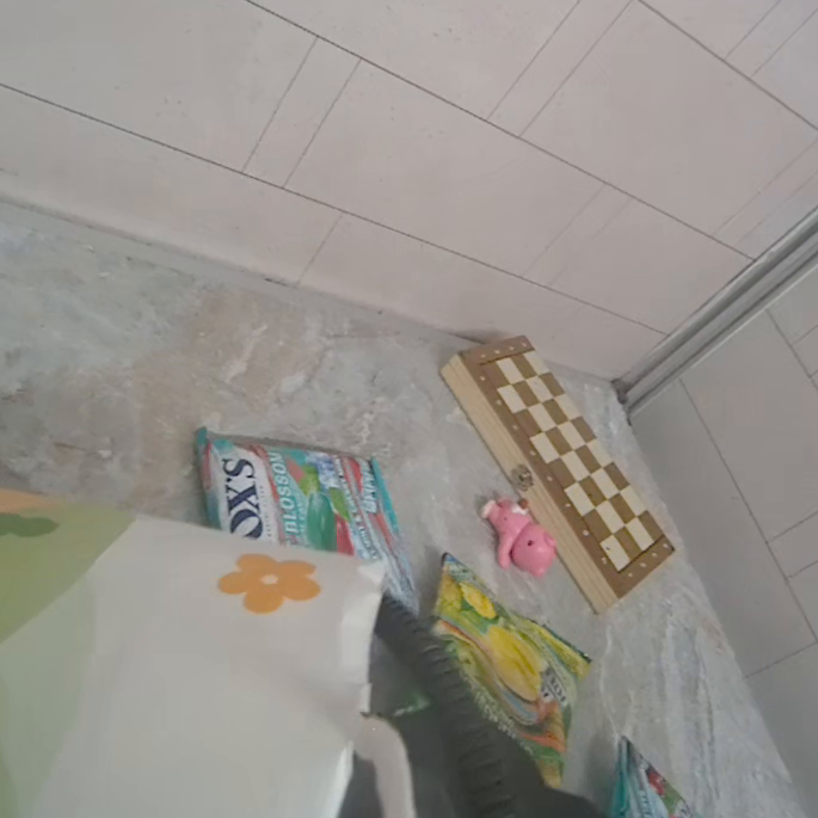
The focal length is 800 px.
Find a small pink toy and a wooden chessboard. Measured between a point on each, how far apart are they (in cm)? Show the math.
Small pink toy: pixel (528, 547), depth ≈ 65.0 cm
Wooden chessboard: pixel (576, 492), depth ≈ 71.0 cm
Gap in the image plane ≈ 6.2 cm
Depth gap = 71.0 − 65.0 = 6.0 cm
Total distance = √(gap in the image plane² + depth gap²) = √(6.2² + 6.0²) = 8.6 cm
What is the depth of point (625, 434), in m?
0.89
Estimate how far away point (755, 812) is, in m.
0.65
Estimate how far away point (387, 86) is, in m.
0.60
